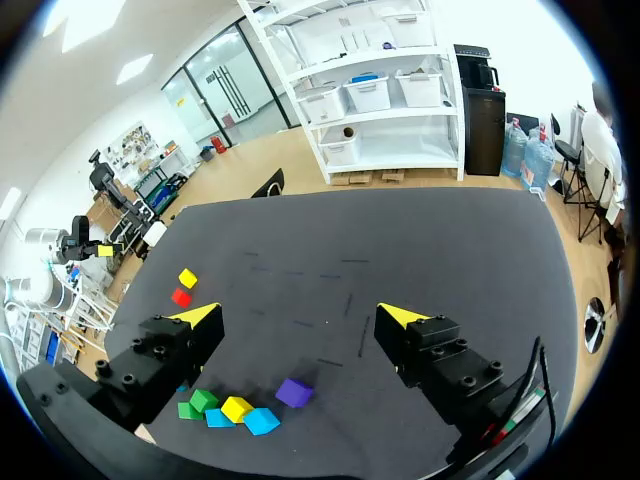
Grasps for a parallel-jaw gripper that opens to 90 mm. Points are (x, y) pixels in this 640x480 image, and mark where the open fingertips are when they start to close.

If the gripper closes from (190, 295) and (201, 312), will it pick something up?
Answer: No

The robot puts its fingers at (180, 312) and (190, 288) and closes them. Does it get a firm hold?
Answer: Yes

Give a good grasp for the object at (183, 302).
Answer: [[181, 312], [185, 289]]

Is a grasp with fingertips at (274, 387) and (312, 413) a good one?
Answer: Yes

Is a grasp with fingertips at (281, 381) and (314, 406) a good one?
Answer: Yes

